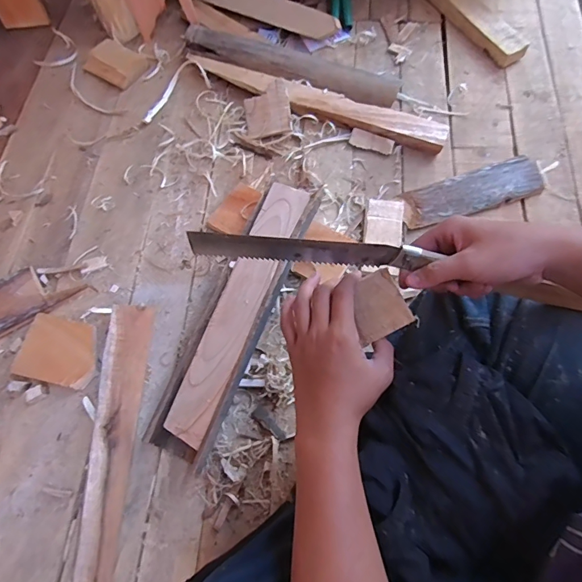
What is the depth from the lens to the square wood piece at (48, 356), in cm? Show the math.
Edges: (16, 353), (94, 372)
Physical size across the view ≈ 11.8 cm
Size in the image = √((94 - 16)² + (372 - 353)²) = 80 px
Focal length ≈ 420 px
Distance = focal length × physical size / size in the image = 420 × 11.8 / 80 = 62.0 cm
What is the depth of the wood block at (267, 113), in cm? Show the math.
Edges: (276, 79), (276, 135)
Physical size across the view ≈ 10.3 cm
Size in the image = 135 - 79 = 56 px
Distance = focal length × physical size / size in the image = 420 × 10.3 / 56 = 77.2 cm
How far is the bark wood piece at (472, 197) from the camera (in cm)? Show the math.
Edges: (404, 215), (541, 173)
Physical size across the view ≈ 24.2 cm
Size in the image = √((541 - 404)² + (215 - 173)²) = 143 px
Distance = focal length × physical size / size in the image = 420 × 24.2 / 143 = 71.1 cm
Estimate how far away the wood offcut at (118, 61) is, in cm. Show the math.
Edges: (90, 49), (141, 75)
Physical size across the view ≈ 11.6 cm
Size in the image = √((141 - 90)² + (75 - 49)²) = 57 px
Distance = focal length × physical size / size in the image = 420 × 11.6 / 57 = 85.5 cm
